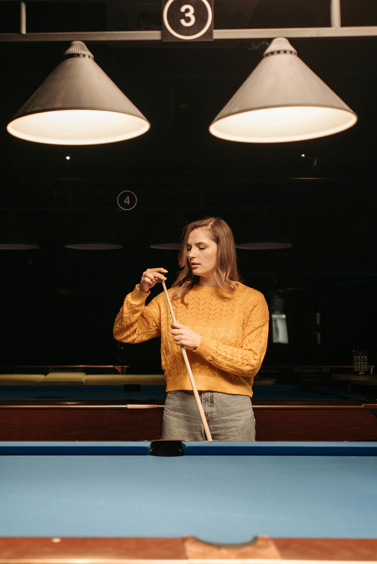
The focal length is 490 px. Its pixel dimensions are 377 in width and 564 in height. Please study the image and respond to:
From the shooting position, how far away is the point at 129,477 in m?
1.36

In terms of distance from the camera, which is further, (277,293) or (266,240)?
(277,293)

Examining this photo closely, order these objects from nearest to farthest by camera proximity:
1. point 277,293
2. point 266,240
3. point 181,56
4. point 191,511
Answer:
point 191,511
point 181,56
point 266,240
point 277,293

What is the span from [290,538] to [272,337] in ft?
23.4

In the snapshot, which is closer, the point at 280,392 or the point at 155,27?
the point at 155,27

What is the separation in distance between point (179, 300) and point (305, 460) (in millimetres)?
992

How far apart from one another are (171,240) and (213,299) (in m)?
2.38

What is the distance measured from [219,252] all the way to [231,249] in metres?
0.08

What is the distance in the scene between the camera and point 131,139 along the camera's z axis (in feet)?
16.0

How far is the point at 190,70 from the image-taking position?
3.58 metres

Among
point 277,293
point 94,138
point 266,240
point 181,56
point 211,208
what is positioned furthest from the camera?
point 277,293

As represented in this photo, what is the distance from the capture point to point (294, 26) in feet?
10.4

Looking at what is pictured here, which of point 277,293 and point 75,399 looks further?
point 277,293

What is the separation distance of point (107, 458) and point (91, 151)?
4190 millimetres

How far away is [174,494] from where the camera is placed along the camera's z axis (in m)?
1.21

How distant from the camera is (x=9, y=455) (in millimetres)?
1635

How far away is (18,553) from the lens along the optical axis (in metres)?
0.83

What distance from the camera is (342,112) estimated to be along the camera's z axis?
182cm

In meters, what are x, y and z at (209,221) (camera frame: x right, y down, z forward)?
(0.10, -0.30, 2.39)

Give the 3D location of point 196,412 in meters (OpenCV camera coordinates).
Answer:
(0.04, 0.57, 2.12)

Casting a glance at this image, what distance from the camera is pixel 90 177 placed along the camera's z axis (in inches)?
248

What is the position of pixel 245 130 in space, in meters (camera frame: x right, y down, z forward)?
(0.22, -0.59, 1.88)

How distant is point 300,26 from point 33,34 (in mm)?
1834
